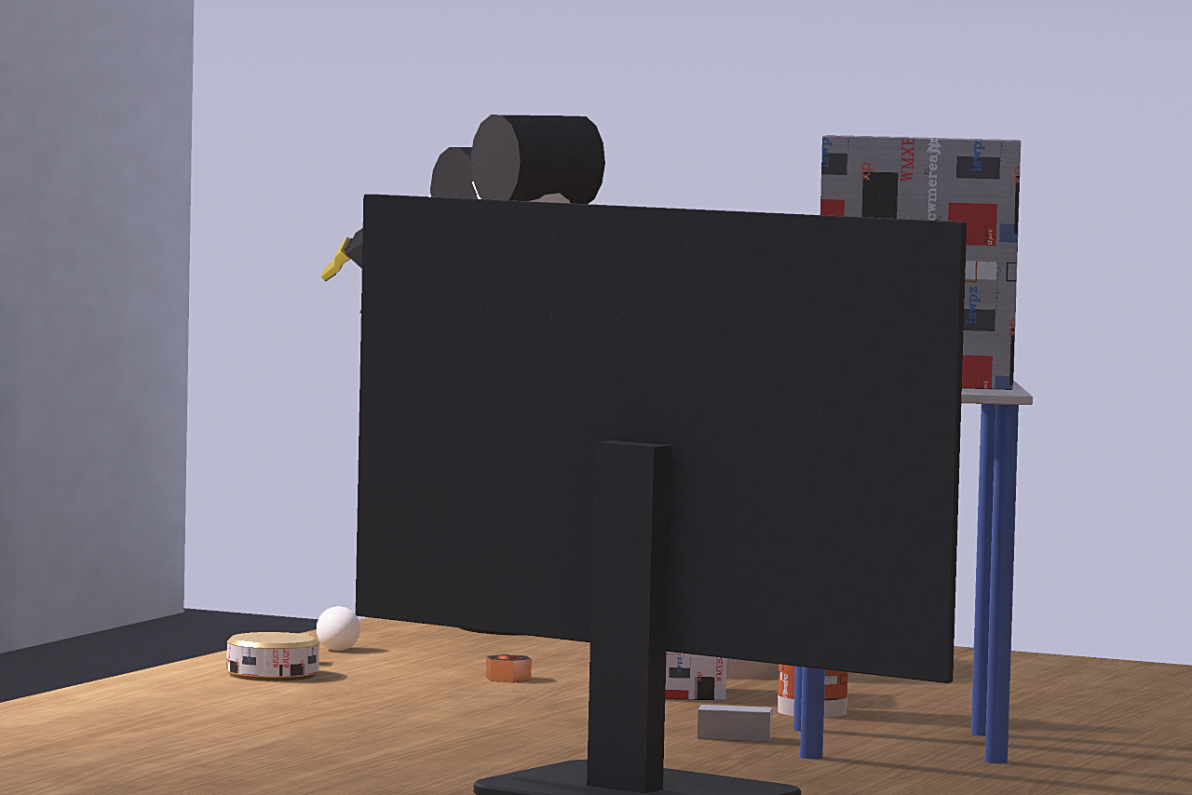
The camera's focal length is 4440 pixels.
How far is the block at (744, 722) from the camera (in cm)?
378.0
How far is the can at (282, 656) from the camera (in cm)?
409.8
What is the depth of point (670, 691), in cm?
402.2
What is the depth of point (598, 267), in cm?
348.0
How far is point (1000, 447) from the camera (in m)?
3.68
